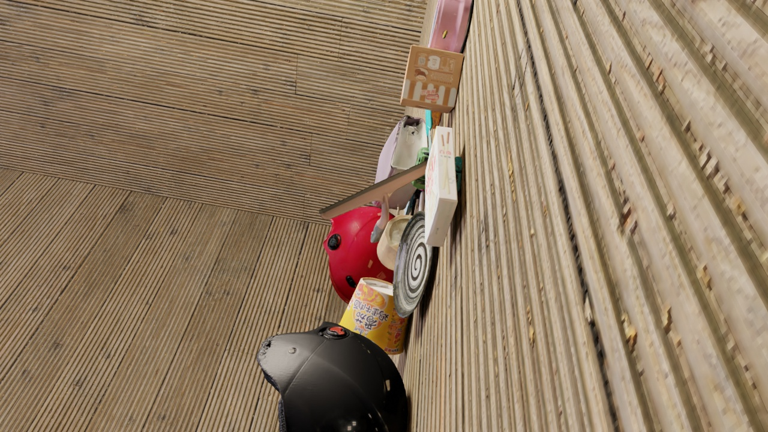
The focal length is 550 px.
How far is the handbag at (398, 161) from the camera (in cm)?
124.2
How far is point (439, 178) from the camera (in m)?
0.734
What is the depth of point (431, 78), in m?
0.938
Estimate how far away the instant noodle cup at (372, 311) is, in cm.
105.6
